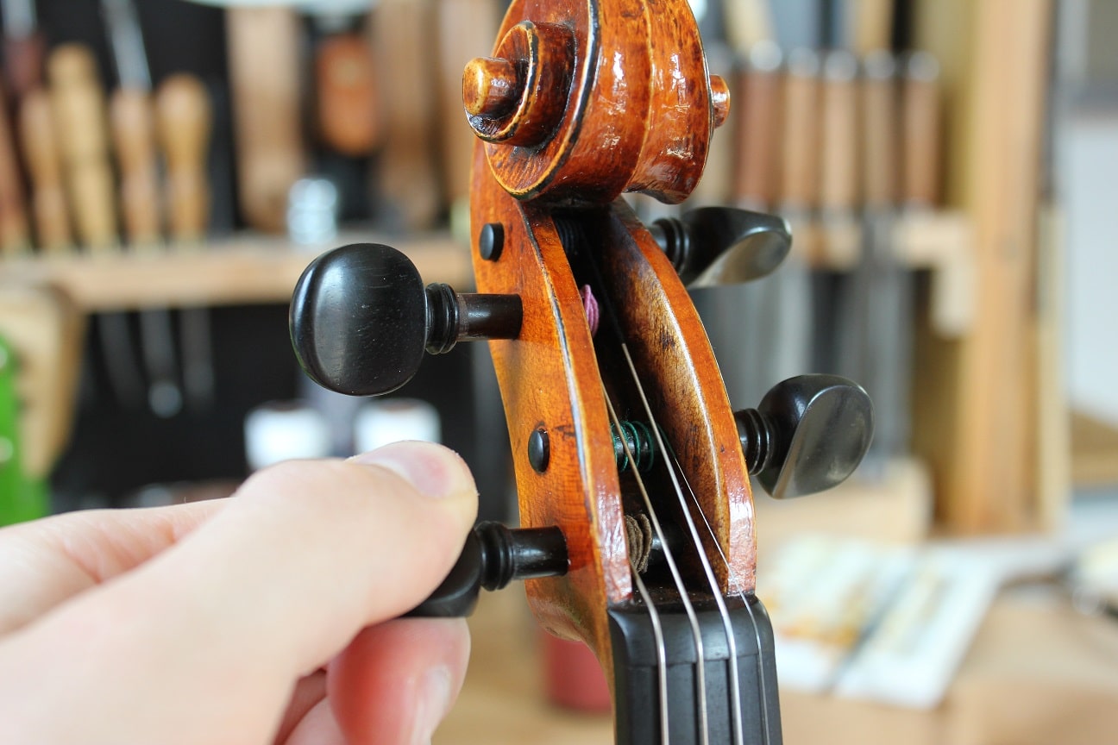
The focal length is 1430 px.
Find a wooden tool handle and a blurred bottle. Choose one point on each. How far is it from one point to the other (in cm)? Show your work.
Wooden tool handle: pixel (83, 143), depth ≈ 76.7 cm
Blurred bottle: pixel (395, 423), depth ≈ 80.1 cm
Gap across the image ≈ 22.3 cm
Depth gap = 80.1 - 76.7 = 3.4 cm
Total distance = √(gap across the image² + depth gap²) = √(22.3² + 3.4²) = 22.6 cm
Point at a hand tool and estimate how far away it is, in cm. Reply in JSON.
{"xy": [881, 268], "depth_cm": 89.9}
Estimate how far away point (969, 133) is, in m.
0.92
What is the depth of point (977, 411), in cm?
96.1
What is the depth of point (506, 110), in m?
0.44
